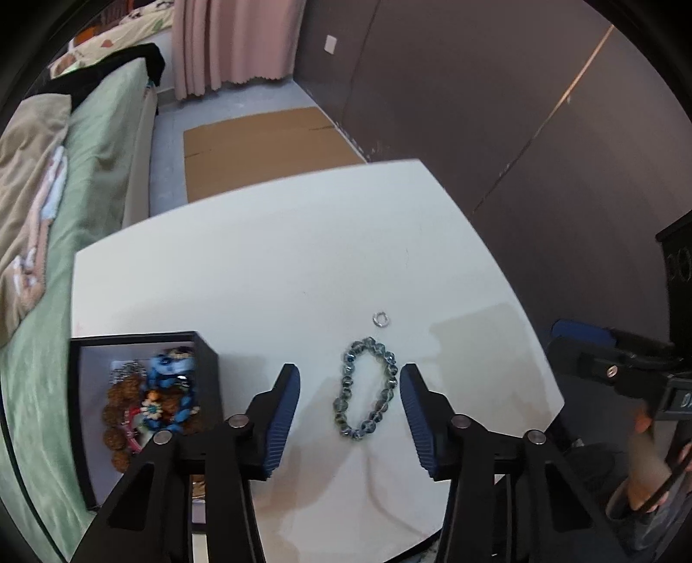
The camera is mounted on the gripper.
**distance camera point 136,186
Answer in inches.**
Estimated at 18.4 inches.

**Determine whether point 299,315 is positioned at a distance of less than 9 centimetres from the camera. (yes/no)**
No

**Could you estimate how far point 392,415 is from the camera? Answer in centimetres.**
Maybe 18.9 centimetres.

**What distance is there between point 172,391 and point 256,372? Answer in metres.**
Approximately 0.065 metres.

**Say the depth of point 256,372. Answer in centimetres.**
I'd estimate 18.2 centimetres.

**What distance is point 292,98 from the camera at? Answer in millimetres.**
Close to 1111 millimetres.

